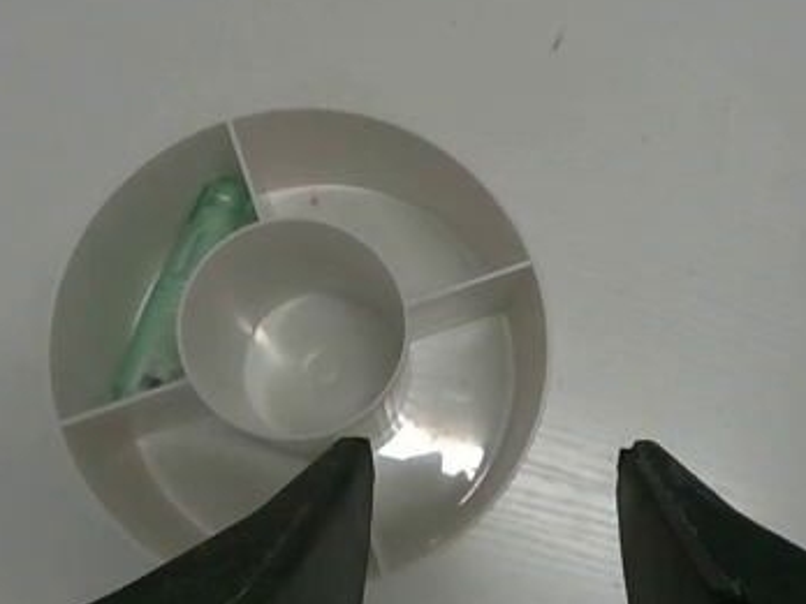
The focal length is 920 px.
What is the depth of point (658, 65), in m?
0.401
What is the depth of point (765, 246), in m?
0.392
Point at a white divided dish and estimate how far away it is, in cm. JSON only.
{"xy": [378, 306], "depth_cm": 25.7}
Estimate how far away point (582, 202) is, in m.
0.386
